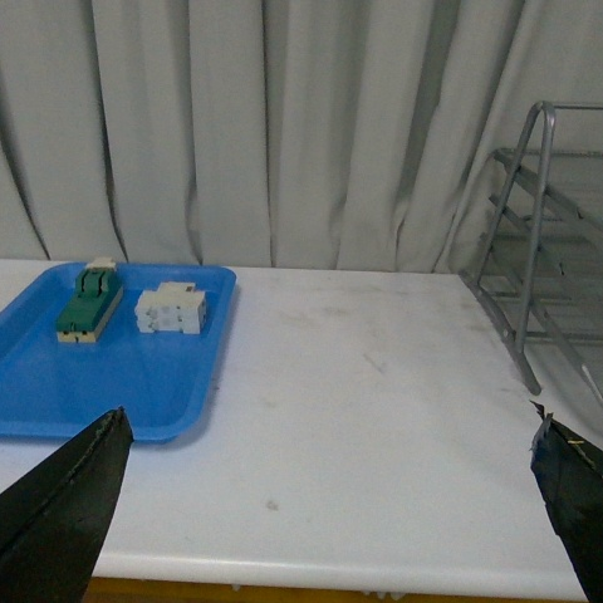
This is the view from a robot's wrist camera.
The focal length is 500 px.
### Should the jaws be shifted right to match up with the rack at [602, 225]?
yes

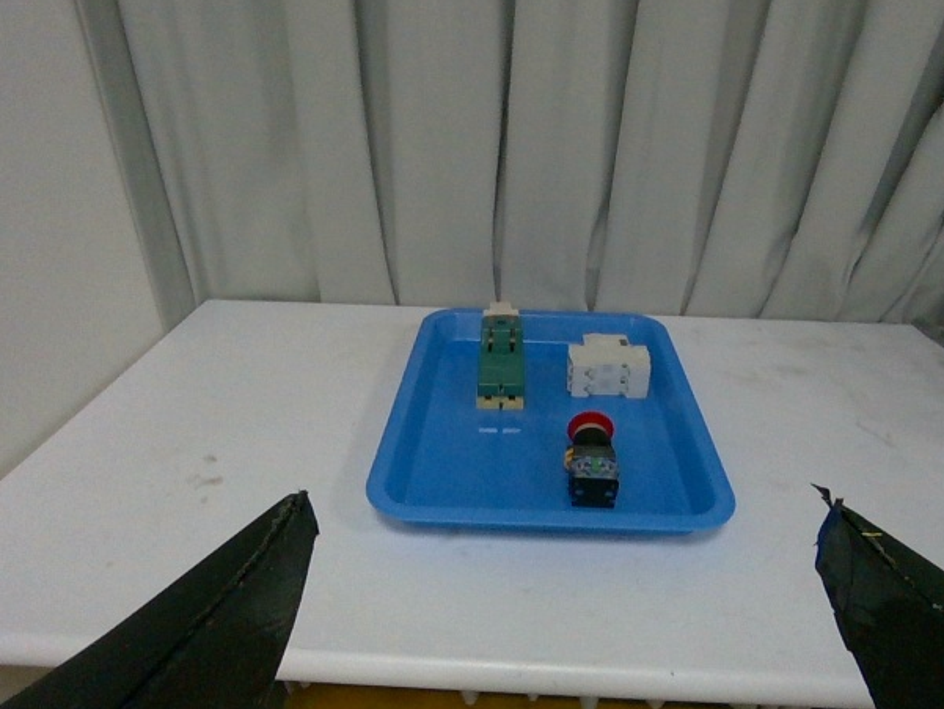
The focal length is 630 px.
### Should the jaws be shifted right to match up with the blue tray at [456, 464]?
no

